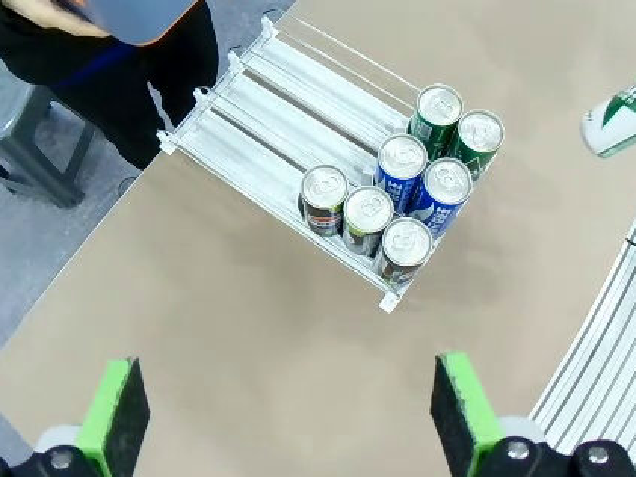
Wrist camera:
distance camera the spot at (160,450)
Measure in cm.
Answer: 62.1 centimeters
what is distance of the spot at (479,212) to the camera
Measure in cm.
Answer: 68.6 centimeters
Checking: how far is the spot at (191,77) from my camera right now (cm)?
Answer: 113.2 centimeters
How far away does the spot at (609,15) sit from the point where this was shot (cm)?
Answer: 76.0 centimeters
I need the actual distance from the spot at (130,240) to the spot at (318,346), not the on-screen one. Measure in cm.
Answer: 28.1 centimeters
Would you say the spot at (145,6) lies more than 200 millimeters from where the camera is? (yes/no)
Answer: yes
